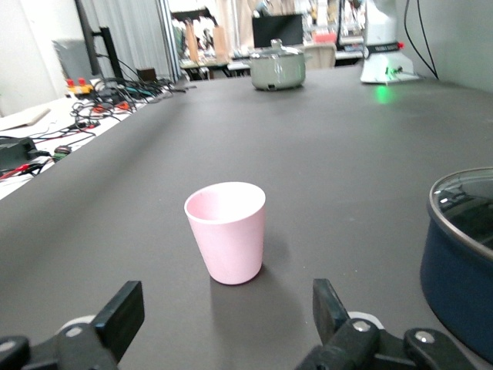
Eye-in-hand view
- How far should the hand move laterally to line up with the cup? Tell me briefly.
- Roughly 1.5cm to the left for the cup.
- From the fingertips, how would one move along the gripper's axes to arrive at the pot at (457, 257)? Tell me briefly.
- To get to the pot at (457, 257): 15.7cm to the right, 0.9cm up and 4.5cm forward.
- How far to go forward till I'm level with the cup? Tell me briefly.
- Around 15.6cm to go.
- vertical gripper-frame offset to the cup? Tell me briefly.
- Offset is 2.3cm up.
